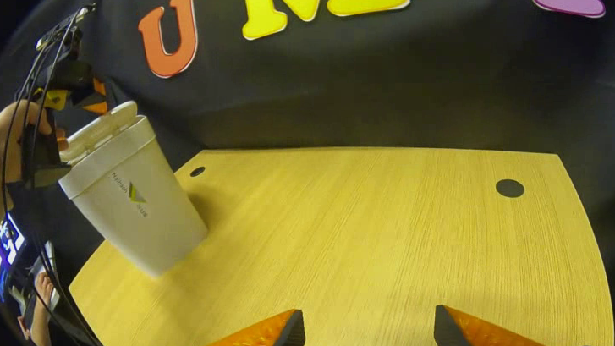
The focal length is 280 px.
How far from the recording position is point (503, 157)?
44.9 cm

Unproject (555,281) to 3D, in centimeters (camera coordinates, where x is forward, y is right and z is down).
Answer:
(21.1, 31.0, 15.9)

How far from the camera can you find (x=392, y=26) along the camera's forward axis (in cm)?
38.5

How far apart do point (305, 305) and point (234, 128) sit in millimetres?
573

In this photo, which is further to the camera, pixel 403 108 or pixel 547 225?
pixel 403 108

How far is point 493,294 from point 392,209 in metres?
0.23

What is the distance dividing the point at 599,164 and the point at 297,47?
69.4cm

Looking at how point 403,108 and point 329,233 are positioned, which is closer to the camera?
point 329,233

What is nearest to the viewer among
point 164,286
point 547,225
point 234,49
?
point 547,225

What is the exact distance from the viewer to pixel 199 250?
0.49 meters

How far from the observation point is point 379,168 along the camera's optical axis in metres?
0.54

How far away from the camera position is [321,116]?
0.59 metres

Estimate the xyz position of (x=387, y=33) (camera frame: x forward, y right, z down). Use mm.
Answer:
(398, 122, -279)

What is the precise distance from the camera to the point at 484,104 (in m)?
0.41

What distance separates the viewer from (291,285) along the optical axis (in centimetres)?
35.9

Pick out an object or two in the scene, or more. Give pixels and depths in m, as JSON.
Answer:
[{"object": "desk", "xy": [368, 243], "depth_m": 0.383}]

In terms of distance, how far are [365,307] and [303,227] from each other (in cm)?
20.0

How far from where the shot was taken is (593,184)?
339 millimetres
